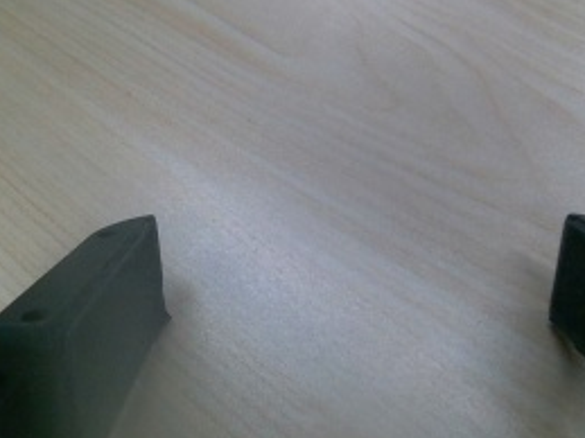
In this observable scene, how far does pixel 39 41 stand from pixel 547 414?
157 millimetres

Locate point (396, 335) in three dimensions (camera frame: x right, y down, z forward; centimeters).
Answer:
(2.1, 2.4, 10.0)

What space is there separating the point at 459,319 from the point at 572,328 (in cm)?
2.1

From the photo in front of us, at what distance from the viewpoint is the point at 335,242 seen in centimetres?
10.9

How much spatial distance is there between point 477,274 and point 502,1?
0.087 m

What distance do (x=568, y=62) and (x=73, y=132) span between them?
13.2 centimetres

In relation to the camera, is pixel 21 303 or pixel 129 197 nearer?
pixel 21 303

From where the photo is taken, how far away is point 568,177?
0.373 feet

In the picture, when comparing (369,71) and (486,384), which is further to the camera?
(369,71)

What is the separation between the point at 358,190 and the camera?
0.377 ft

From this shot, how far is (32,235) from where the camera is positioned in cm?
11.4

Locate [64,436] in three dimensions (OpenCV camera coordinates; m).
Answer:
(-0.028, 0.027, 0.061)

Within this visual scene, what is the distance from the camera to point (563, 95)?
0.124m

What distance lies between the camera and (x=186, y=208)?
11.5 cm

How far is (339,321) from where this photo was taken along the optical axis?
101 mm

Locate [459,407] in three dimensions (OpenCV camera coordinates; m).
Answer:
(0.032, 0.036, 0.093)

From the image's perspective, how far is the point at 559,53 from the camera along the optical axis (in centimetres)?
13.1

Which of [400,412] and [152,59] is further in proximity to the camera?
[152,59]

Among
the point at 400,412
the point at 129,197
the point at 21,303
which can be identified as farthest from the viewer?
the point at 129,197

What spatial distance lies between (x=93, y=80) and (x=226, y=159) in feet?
0.151

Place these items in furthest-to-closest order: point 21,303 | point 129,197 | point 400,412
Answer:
point 129,197 → point 400,412 → point 21,303

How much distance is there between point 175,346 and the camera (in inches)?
3.97
